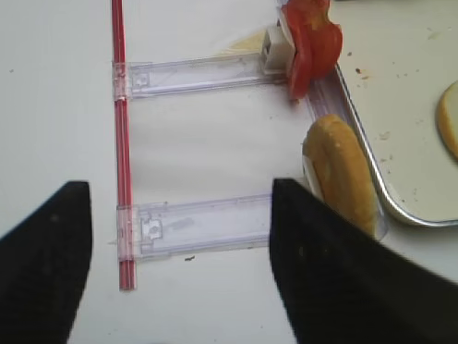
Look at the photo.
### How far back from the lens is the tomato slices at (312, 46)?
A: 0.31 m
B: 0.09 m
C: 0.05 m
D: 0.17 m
A

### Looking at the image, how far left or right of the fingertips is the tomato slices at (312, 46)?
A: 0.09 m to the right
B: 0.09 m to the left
A

